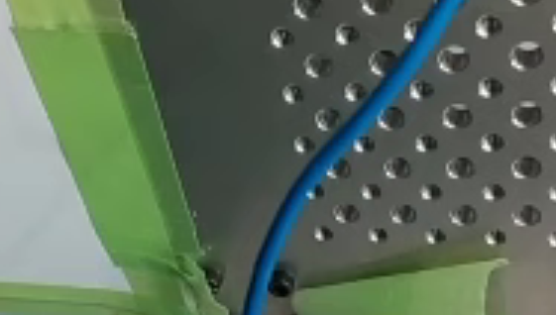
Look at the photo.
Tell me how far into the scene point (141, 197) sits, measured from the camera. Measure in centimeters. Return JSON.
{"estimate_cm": 34}

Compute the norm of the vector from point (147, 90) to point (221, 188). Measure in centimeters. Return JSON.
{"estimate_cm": 5}

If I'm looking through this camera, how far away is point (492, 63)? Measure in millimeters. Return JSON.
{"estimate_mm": 268}

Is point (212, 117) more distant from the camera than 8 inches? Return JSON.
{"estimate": true}

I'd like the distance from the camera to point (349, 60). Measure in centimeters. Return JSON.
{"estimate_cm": 28}

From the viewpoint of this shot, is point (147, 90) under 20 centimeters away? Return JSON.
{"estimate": false}

